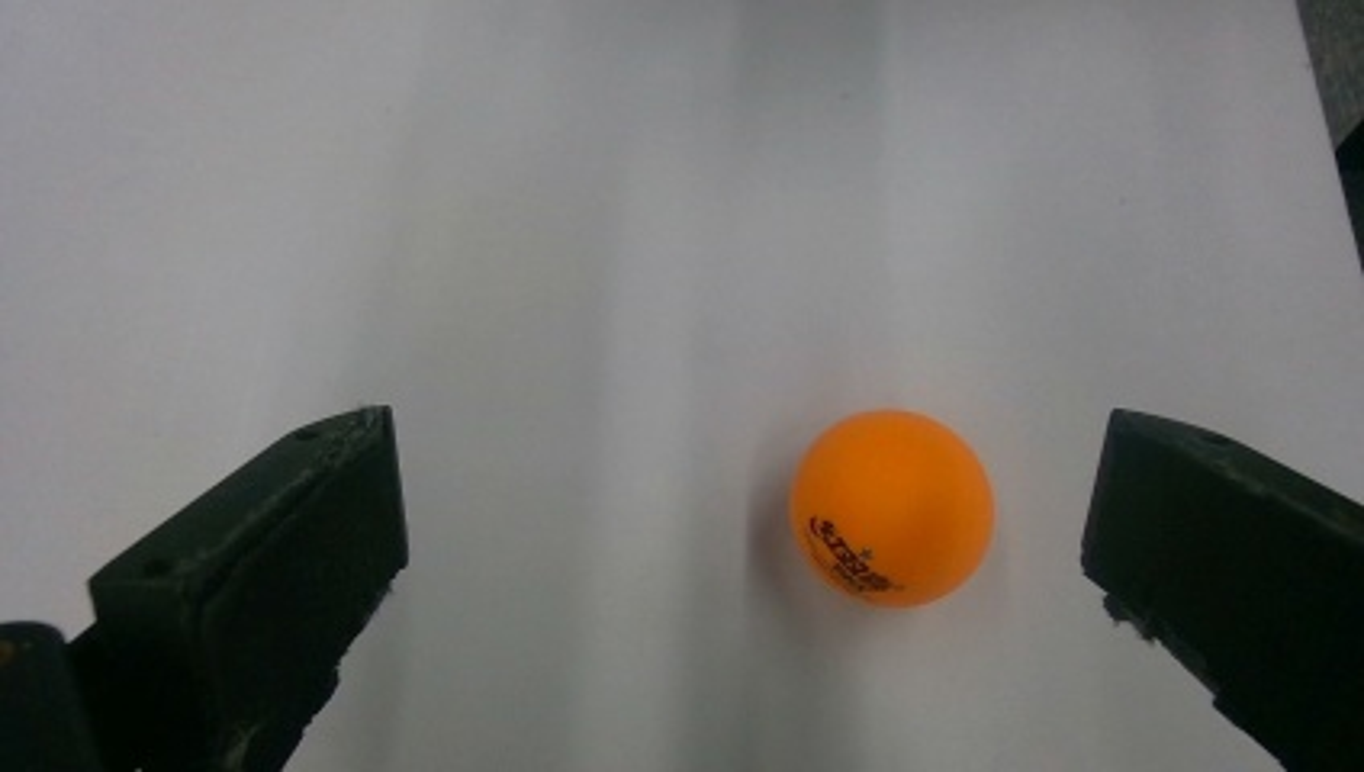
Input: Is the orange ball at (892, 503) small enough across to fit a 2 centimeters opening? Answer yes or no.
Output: no
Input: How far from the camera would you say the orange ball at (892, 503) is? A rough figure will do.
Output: Approximately 13 centimeters.
